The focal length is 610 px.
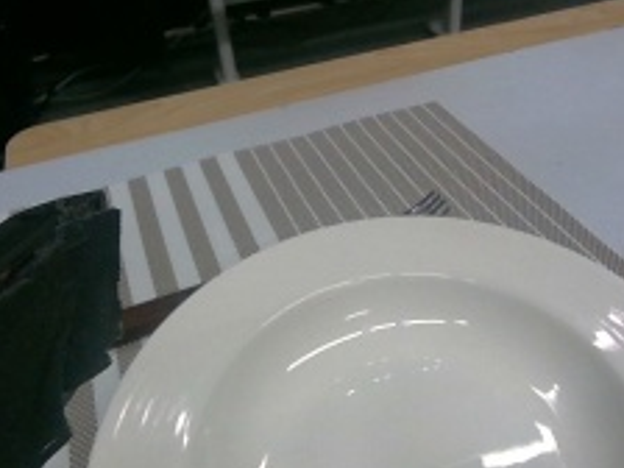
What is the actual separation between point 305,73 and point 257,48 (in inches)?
59.29

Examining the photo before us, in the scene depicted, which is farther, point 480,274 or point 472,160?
point 472,160

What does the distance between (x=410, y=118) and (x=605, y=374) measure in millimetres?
239

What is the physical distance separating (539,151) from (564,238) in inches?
3.25

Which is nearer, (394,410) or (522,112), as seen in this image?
(394,410)

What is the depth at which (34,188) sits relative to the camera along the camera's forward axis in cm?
38.6

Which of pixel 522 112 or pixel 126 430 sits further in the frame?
pixel 522 112

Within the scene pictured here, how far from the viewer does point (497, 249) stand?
0.26m

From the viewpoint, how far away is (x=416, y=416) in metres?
0.23

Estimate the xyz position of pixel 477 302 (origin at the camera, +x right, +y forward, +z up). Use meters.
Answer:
(0.071, 0.254, -0.029)

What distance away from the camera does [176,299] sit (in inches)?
11.40

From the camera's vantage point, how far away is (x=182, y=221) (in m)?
0.35

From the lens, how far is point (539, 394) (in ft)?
0.76

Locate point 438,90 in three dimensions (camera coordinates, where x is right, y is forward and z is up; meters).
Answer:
(0.095, 0.441, 0.107)

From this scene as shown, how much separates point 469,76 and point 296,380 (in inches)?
11.97

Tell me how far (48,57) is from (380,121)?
1.70 metres

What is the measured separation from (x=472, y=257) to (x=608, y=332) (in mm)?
63

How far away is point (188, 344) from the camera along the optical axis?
23.9cm

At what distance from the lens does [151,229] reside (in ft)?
1.13

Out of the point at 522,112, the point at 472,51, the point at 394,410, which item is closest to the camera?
the point at 394,410

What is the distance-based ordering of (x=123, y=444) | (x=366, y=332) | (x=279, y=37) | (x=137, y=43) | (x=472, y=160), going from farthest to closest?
1. (x=279, y=37)
2. (x=137, y=43)
3. (x=472, y=160)
4. (x=366, y=332)
5. (x=123, y=444)

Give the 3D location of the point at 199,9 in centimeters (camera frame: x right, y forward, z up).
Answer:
(-32.5, 174.4, 65.1)

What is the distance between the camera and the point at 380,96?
44.0 cm
